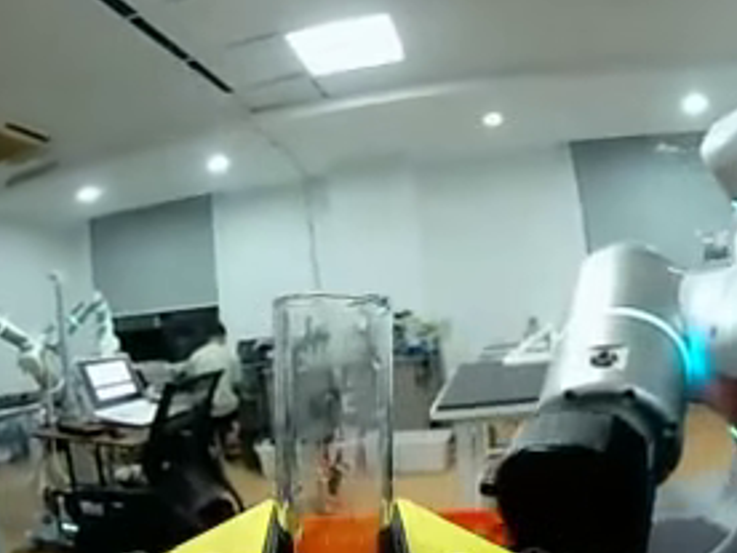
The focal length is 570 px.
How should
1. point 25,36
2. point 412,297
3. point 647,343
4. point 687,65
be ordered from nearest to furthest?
point 647,343, point 25,36, point 687,65, point 412,297

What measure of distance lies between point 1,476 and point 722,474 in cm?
493.0

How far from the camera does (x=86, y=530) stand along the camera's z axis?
1.473 meters

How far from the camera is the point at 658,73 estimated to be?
355.4 centimetres

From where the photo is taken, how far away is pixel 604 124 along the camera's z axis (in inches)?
184.34

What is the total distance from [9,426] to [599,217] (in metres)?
5.909

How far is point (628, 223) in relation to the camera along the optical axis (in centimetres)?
503.6

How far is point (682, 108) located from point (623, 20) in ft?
5.793

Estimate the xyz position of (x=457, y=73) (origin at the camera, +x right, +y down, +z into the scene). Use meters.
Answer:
(0.625, -1.393, 3.695)

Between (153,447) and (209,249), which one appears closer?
(153,447)

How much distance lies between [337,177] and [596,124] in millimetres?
2504

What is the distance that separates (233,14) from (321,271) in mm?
3111

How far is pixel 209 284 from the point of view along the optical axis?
18.552ft

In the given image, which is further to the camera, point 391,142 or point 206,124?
point 391,142

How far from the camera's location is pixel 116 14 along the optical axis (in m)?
2.341

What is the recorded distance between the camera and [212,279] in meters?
5.655

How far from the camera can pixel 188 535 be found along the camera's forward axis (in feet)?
4.627

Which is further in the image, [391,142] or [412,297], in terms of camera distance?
[412,297]

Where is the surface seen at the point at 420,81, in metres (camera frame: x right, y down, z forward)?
(0.373, -1.356, 3.781)

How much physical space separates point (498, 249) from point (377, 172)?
1.347m

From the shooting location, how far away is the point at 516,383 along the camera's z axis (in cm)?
207.4

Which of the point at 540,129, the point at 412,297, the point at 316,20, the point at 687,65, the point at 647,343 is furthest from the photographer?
the point at 412,297

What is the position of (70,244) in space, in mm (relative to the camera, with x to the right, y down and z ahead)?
(-3396, -390, 5861)
